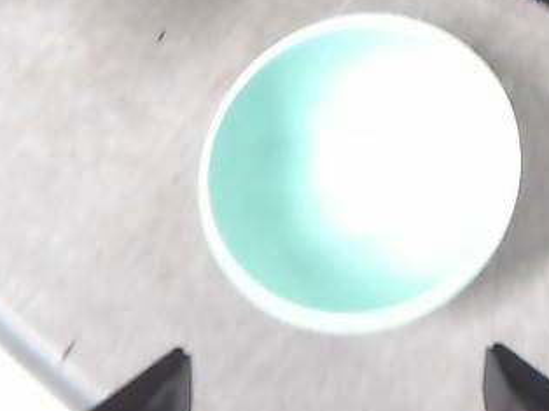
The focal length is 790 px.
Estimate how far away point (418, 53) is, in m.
0.313
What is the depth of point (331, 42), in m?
0.307
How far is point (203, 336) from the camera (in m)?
0.345
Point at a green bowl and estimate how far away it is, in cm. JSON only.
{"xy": [361, 167], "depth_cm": 34.7}
